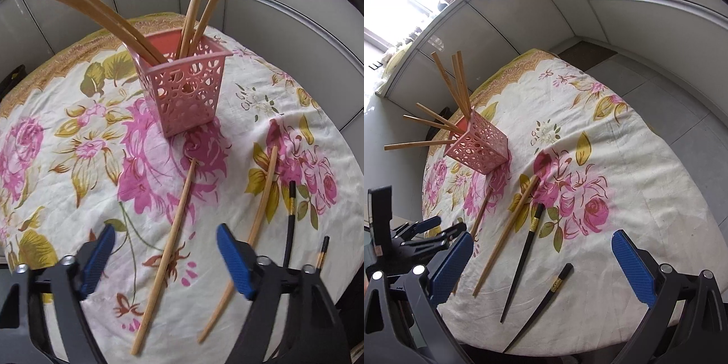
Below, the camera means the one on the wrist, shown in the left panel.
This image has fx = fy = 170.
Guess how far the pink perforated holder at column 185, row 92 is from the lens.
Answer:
~0.14 m.
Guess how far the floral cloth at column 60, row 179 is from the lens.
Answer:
~0.18 m.
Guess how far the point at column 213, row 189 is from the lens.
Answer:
~0.18 m.
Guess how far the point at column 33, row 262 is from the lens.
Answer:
~0.14 m.
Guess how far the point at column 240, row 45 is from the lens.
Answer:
~0.27 m.
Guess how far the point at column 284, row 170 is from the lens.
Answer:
~0.18 m.
